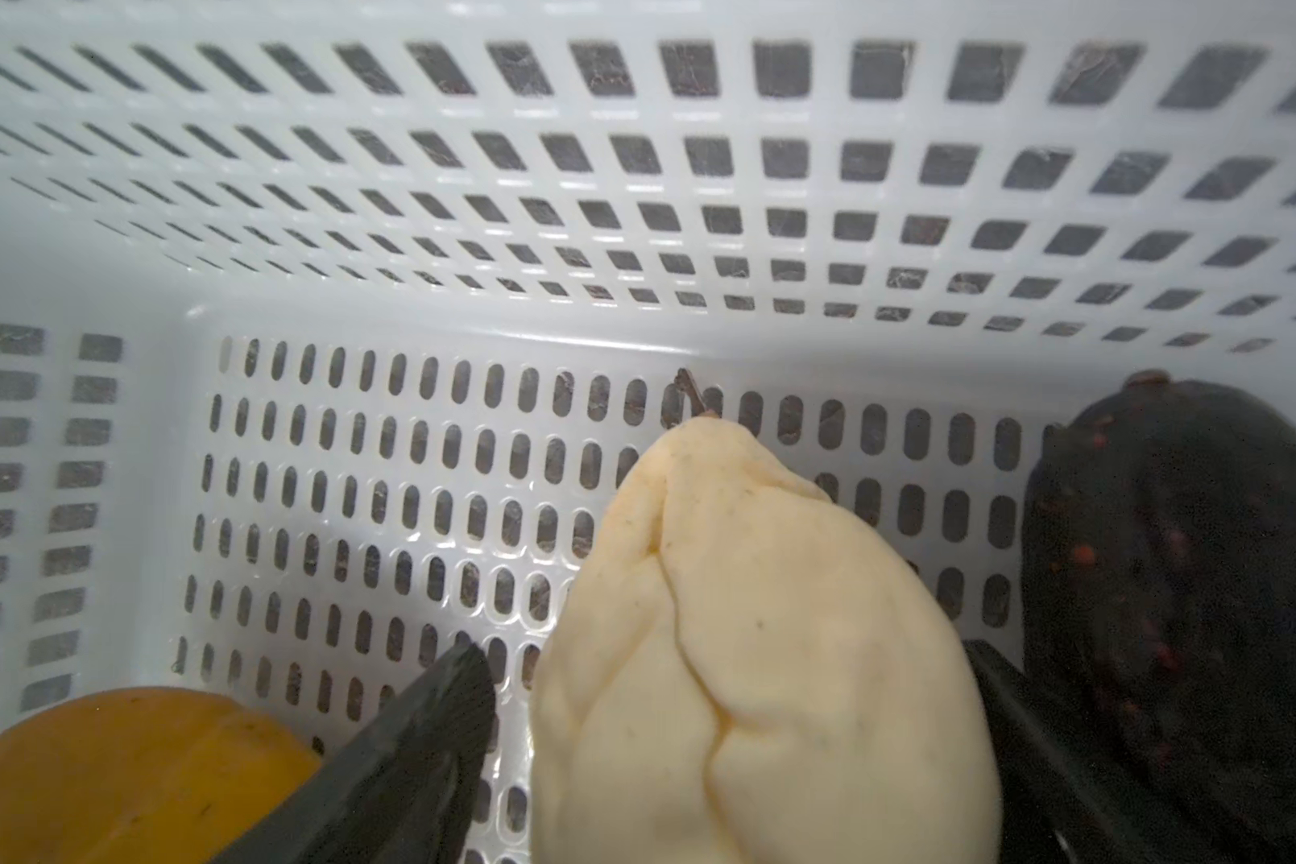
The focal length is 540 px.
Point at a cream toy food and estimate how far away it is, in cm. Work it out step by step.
Location: (763, 548)
Opposite edges: (543, 647), (962, 647)
Apparent size = 962 − 543 = 419 px
Physical size ≈ 6.1 cm
Distance from the camera = focal length × physical size / apparent size = 540 × 6.1 / 419 = 7.9 cm
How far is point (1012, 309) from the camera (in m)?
0.098
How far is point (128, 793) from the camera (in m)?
0.101
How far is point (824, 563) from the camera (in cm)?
7.7
